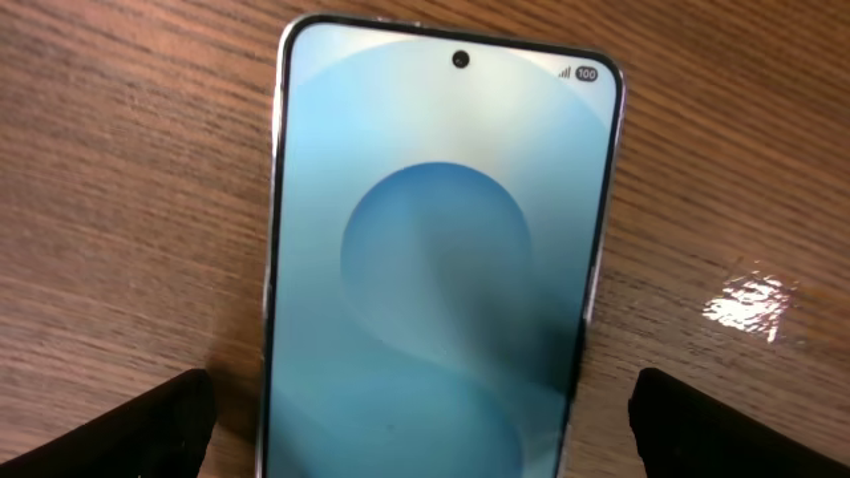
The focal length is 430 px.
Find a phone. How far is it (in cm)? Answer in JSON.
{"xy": [446, 128], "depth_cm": 9.5}
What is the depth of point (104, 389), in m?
0.097
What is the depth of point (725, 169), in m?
0.105
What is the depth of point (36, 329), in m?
0.094
